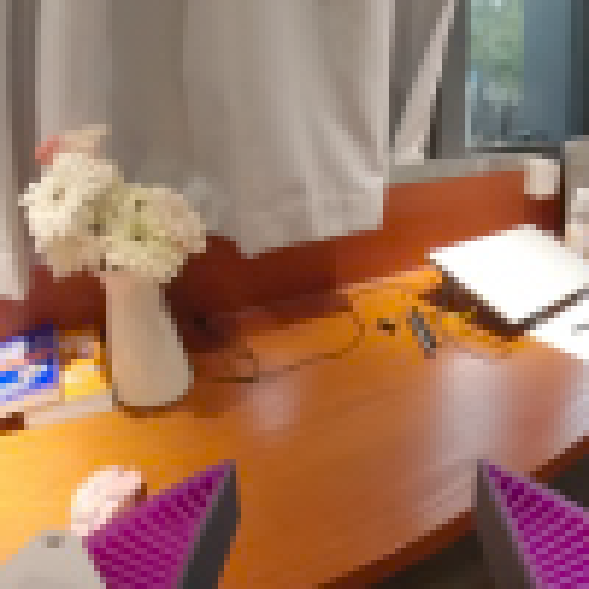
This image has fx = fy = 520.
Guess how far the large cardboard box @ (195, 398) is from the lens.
The camera can't see the large cardboard box from here.

Distance of the long orange-brown desk @ (338, 409) from the lens?
Approx. 71.2 cm

